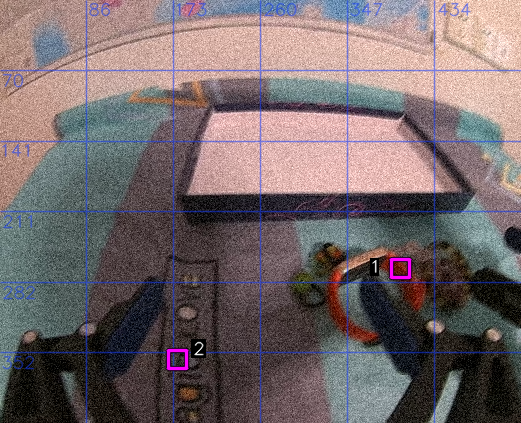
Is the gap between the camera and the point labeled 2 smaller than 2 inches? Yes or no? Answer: No
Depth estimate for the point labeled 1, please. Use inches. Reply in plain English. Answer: Close to 6.0 inches.
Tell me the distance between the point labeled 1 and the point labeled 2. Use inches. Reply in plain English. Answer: Roughly 6.5 inches in a straight line.
